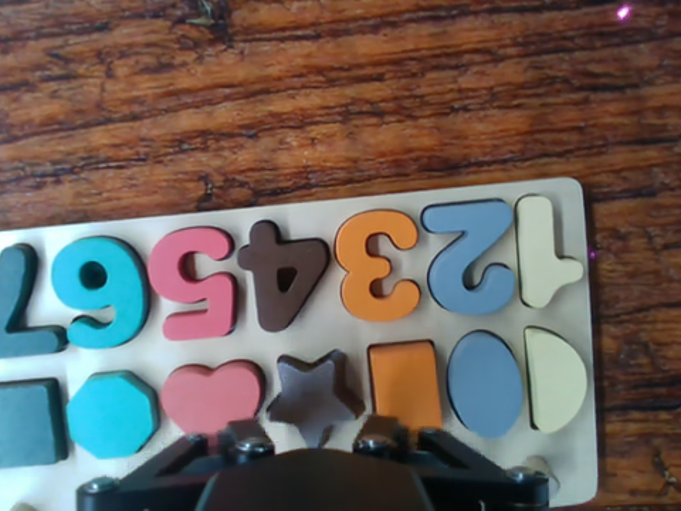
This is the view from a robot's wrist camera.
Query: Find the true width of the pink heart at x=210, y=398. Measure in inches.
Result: roughly 1 in
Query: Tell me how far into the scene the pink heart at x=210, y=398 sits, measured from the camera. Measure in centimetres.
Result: roughly 26 cm
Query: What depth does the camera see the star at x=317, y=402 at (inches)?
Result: roughly 10 in
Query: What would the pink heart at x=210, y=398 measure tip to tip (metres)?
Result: roughly 0.04 m
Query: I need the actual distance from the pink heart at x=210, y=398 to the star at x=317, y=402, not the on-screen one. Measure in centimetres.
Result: roughly 4 cm
